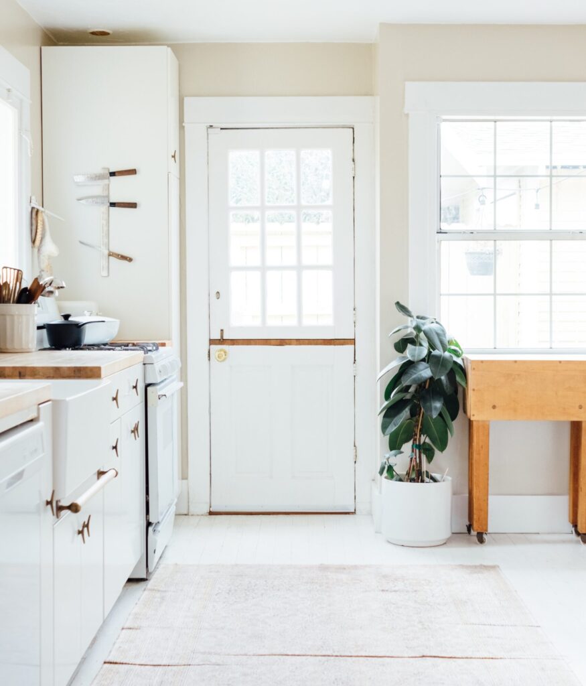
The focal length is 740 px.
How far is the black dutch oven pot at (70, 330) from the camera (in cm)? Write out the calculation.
Edges: (36, 325), (104, 322)
True span parallel to the image plane: about 27.9 cm
Apparent span = sqrt((104 - 36)^2 + (325 - 322)^2) = 68 px
Distance from the camera = focal length * true span / apparent span = 740 * 27.9 / 68 = 303.6 cm
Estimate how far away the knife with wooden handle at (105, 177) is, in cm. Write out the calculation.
Edges: (74, 181), (137, 170)
True span parallel to the image plane: about 32.6 cm
Apparent span = sqrt((137 - 74)^2 + (181 - 170)^2) = 64 px
Distance from the camera = focal length * true span / apparent span = 740 * 32.6 / 64 = 376.9 cm
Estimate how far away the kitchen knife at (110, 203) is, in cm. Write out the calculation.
Edges: (78, 197), (137, 207)
True span parallel to the image plane: about 30.9 cm
Apparent span = sqrt((137 - 78)^2 + (207 - 197)^2) = 60 px
Distance from the camera = focal length * true span / apparent span = 740 * 30.9 / 60 = 381.1 cm
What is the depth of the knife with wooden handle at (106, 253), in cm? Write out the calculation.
Edges: (79, 243), (133, 261)
True span parallel to the image plane: about 29.2 cm
Apparent span = sqrt((133 - 79)^2 + (261 - 243)^2) = 57 px
Distance from the camera = focal length * true span / apparent span = 740 * 29.2 / 57 = 379.1 cm
